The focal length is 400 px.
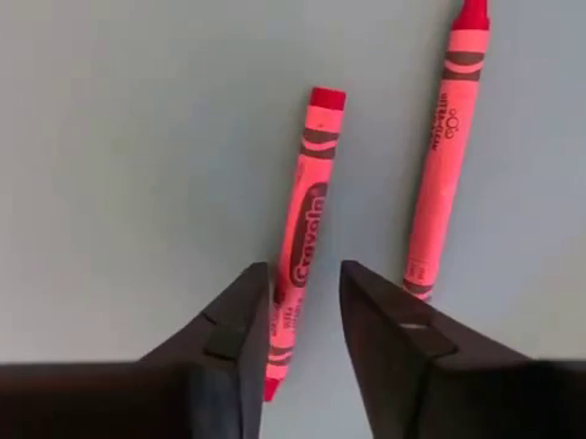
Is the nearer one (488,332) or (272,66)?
(272,66)

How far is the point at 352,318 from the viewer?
0.095 metres

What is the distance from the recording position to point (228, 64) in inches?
3.75

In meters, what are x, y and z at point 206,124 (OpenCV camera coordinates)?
(-0.022, -0.024, 0.099)

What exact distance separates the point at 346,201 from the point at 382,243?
0.056 ft

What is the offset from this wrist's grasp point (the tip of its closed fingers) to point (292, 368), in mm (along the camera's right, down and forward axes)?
(-3, 28, 15)

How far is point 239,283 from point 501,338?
0.304ft

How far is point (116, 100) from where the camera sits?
0.094m

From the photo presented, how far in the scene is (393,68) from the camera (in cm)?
10.2

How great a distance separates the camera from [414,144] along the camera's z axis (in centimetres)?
10.8

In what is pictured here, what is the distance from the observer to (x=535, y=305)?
130 millimetres

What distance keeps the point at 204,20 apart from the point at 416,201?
0.238 feet

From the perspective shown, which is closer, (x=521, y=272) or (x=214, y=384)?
(x=214, y=384)

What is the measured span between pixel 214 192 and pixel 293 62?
0.038 meters

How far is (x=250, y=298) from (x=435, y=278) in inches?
2.30

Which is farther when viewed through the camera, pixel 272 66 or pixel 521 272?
pixel 521 272

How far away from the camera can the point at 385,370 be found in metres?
0.077

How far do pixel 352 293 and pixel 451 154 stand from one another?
0.043 metres

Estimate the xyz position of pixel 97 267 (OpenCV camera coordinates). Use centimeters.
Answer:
(-5.4, 1.3, 10.6)

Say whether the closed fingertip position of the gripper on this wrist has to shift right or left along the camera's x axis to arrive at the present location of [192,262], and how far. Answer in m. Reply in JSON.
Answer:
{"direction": "left", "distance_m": 0.031}

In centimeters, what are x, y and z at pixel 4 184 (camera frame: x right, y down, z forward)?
(-7.3, -0.9, 9.6)

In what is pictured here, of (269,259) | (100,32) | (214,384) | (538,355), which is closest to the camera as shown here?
(214,384)

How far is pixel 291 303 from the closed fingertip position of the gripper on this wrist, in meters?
0.008

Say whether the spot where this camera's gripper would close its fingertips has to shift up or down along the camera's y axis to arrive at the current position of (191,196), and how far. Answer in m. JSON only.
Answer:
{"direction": "up", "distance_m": 0.025}

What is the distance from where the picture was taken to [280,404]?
0.128 metres

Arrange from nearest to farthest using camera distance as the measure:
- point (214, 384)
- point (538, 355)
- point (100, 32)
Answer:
point (214, 384), point (100, 32), point (538, 355)

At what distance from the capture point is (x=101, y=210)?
10.1 centimetres
